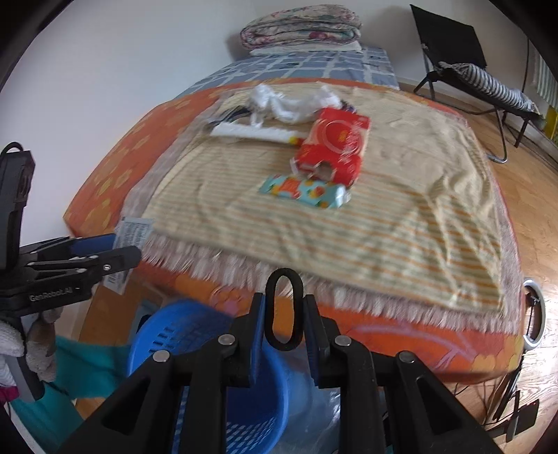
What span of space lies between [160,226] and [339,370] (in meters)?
0.295

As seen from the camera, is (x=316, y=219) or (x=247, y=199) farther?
(x=247, y=199)

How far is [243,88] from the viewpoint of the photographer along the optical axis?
0.474m

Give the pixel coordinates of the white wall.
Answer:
(104, 70)

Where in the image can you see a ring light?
(533, 311)

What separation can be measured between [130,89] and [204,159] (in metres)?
0.782

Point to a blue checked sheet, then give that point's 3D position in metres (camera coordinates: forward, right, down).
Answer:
(314, 66), at (0.644, 0.138, -0.713)

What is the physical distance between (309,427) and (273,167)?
0.416 m

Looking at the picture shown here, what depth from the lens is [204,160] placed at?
0.325m

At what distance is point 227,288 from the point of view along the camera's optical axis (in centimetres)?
21.7

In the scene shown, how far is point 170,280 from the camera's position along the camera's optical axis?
23.5 cm

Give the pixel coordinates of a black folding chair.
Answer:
[453, 42]

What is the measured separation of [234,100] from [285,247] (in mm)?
435

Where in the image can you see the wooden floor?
(537, 196)

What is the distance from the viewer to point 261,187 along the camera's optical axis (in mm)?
267

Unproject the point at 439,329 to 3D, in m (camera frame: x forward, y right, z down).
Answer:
(0.159, 0.160, 0.087)

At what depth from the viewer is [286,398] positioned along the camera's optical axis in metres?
0.192

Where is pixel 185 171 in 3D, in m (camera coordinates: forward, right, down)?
(0.320, -0.160, -0.120)

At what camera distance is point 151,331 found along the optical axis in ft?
0.888

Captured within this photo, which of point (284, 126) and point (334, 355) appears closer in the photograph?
point (334, 355)

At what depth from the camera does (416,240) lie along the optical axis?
19.9 cm

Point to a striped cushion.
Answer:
[487,84]

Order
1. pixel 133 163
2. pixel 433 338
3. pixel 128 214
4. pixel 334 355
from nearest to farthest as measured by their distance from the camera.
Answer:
pixel 334 355
pixel 433 338
pixel 128 214
pixel 133 163
